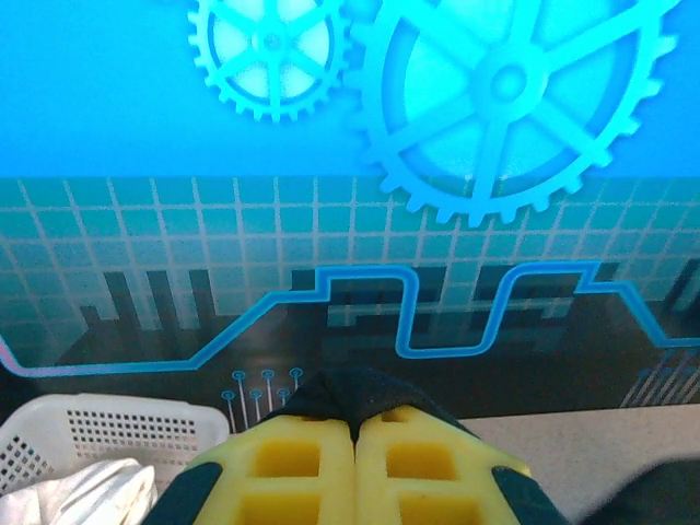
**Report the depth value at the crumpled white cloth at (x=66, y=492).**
19.2 inches

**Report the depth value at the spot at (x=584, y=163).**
16.7 inches

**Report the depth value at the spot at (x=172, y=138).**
14.5 inches

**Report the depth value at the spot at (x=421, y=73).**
14.1 inches

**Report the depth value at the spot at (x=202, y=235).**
16.8 inches

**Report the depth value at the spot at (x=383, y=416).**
3.2 inches

